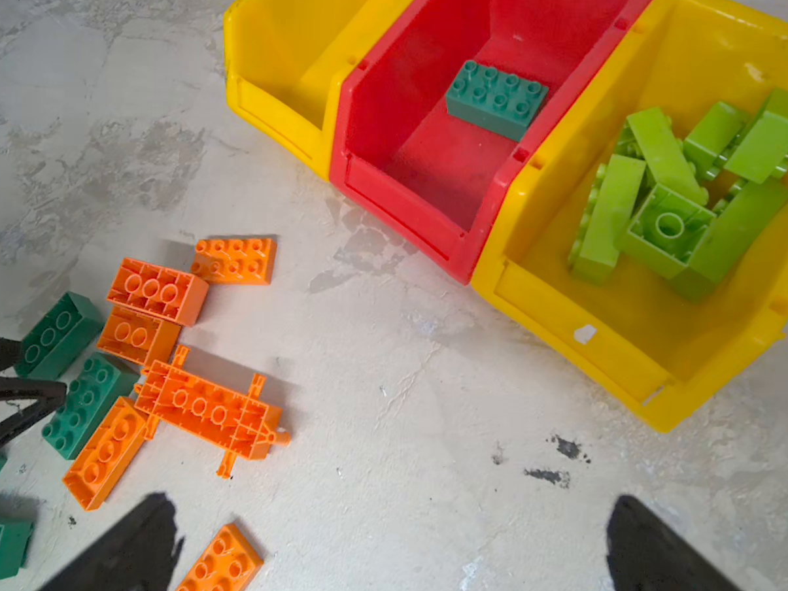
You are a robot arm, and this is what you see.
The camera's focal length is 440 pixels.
[request] If the image is split into two equal columns numbered 0 and 1 from the left, which holds the orange brick @ (230, 561), column 0 or column 1?
[reply] Column 0.
[request] Where would the red container @ (526, 6) land, top or bottom, once the image is given a quarter-turn clockwise?
[reply] Bottom.
[request] Where would you grab the yellow container @ (701, 52), its left or right side, to pull it out toward the nearest side edge of the image?
[reply] Right.
